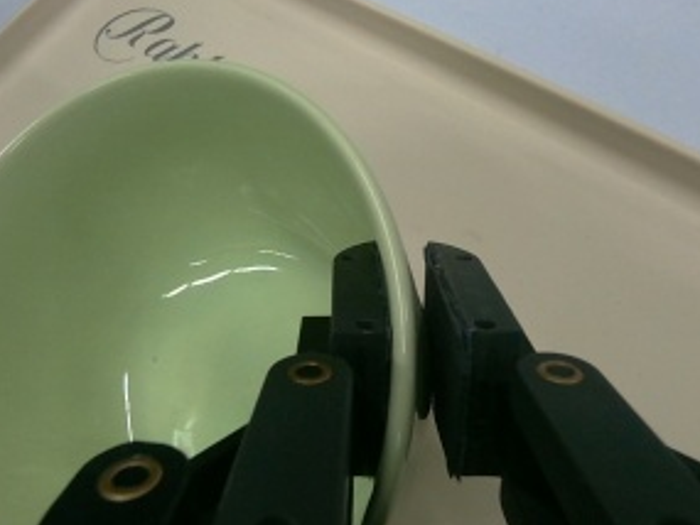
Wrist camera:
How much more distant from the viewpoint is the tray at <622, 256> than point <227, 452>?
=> by 7.8 centimetres
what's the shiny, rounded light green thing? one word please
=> bowl
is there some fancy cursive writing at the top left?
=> yes, there is
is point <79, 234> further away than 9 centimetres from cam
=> Yes.
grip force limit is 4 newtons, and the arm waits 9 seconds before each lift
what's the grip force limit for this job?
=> the grip force limit is 4 newtons.
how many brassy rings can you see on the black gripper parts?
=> three of them
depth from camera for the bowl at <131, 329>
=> Depth: 15.9 centimetres.
